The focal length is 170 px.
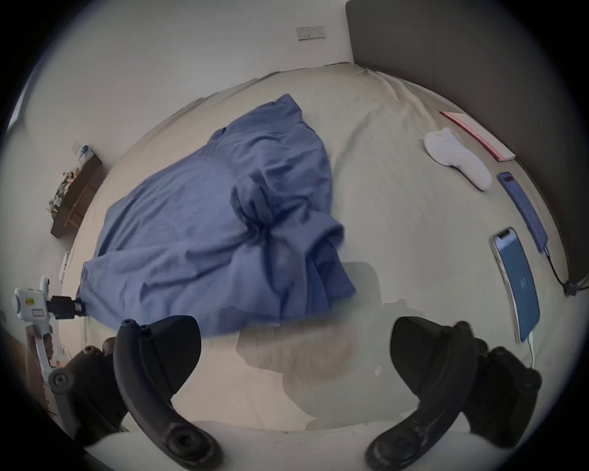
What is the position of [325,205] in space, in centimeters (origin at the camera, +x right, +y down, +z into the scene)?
(3.4, -3.3, 18.3)

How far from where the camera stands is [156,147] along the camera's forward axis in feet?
1.730

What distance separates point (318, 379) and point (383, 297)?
8.8 cm

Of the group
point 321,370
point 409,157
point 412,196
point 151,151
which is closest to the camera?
point 321,370

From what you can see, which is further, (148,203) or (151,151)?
(151,151)

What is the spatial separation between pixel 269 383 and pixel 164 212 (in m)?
0.310

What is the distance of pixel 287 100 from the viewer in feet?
0.925

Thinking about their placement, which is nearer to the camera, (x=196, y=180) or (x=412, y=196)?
(x=412, y=196)

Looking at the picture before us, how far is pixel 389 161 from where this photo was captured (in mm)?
212

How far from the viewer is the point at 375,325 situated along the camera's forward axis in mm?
123

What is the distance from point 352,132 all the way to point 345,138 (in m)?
0.028

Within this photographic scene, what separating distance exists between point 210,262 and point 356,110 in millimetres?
406

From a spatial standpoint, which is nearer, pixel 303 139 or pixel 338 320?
pixel 338 320

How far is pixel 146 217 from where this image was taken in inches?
10.41

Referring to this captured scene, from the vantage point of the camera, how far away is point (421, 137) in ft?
0.762

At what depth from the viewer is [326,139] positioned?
0.856 feet

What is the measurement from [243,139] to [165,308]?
268 millimetres

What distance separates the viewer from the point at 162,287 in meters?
0.176

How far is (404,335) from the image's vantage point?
67 millimetres

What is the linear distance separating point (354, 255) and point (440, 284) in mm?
93

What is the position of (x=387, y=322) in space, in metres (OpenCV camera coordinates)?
(0.078, 0.073, 0.122)

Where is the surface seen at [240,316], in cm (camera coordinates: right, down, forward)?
(-4.3, 6.5, 12.6)

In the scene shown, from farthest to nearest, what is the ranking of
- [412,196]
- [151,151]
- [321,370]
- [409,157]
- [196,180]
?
[151,151], [196,180], [409,157], [412,196], [321,370]
